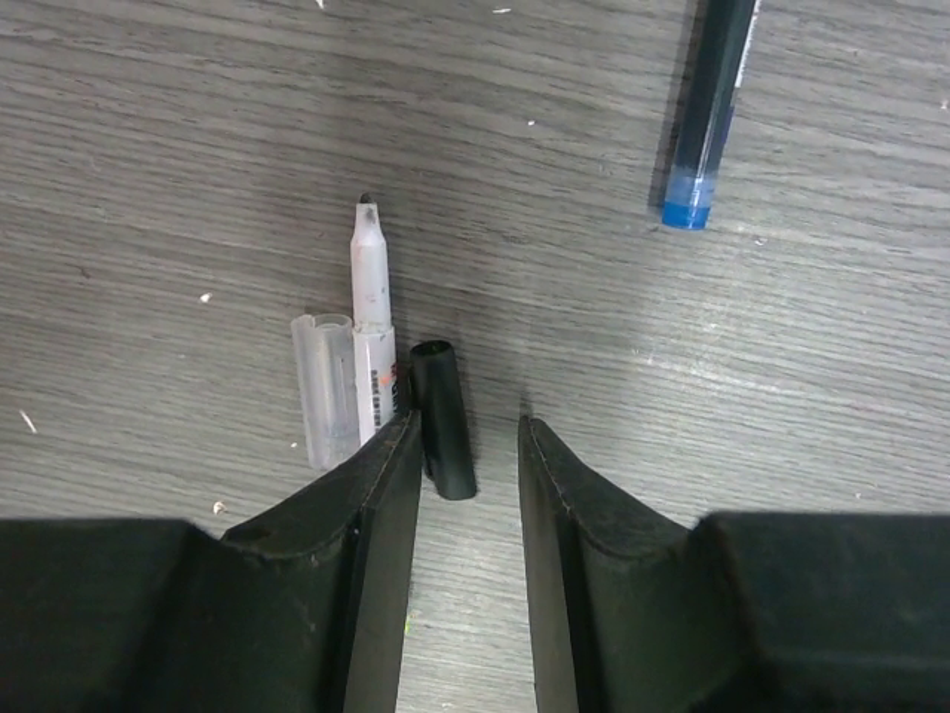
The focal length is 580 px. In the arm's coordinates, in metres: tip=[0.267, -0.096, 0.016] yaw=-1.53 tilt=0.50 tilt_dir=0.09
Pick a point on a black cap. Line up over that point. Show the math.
Black cap: pixel (434, 378)
Going straight down, the gripper lands at: (466, 425)
Error right in the image ≈ -0.008 m
Error up in the image ≈ 0.014 m
Image right, in the arm's axes = (cos(yaw), sin(yaw)) = (cos(-1.53), sin(-1.53)) = (0.041, -0.999)
Image up, in the arm's axes = (-sin(yaw), cos(yaw)) = (0.999, 0.041)
Move = error right * image right + error up * image up = -0.008 * (0.041, -0.999) + 0.014 * (0.999, 0.041) = (0.014, 0.009) m
Goal = tip + move = (0.267, -0.096) + (0.014, 0.009) = (0.281, -0.087) m
Length of the move = sqrt(0.014^2 + 0.009^2) = 0.017 m
Lined up already (within 0.02 m)? 0.017 < 0.02, so yes
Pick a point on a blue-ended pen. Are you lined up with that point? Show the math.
Blue-ended pen: pixel (698, 167)
Going straight down, the gripper lands at: (466, 425)
Error right in the image ≈ 0.047 m
Error up in the image ≈ 0.064 m
Image right, in the arm's axes = (cos(yaw), sin(yaw)) = (cos(-1.53), sin(-1.53)) = (0.041, -0.999)
Image up, in the arm's axes = (-sin(yaw), cos(yaw)) = (0.999, 0.041)
Move = error right * image right + error up * image up = 0.047 * (0.041, -0.999) + 0.064 * (0.999, 0.041) = (0.066, -0.044) m
Goal = tip + move = (0.267, -0.096) + (0.066, -0.044) = (0.333, -0.140) m
Length of the move = sqrt(0.066^2 + (-0.044)^2) = 0.079 m
Lined up (within 0.02 m)? 0.079 >= 0.02, so no
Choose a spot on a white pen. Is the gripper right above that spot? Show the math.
White pen: pixel (374, 337)
Going straight down, the gripper lands at: (466, 425)
Error right in the image ≈ -0.022 m
Error up in the image ≈ 0.024 m
Image right, in the arm's axes = (cos(yaw), sin(yaw)) = (cos(-1.53), sin(-1.53)) = (0.041, -0.999)
Image up, in the arm's axes = (-sin(yaw), cos(yaw)) = (0.999, 0.041)
Move = error right * image right + error up * image up = -0.022 * (0.041, -0.999) + 0.024 * (0.999, 0.041) = (0.023, 0.023) m
Goal = tip + move = (0.267, -0.096) + (0.023, 0.023) = (0.290, -0.073) m
Length of the move = sqrt(0.023^2 + 0.023^2) = 0.033 m
Lined up (within 0.02 m)? 0.033 >= 0.02, so no
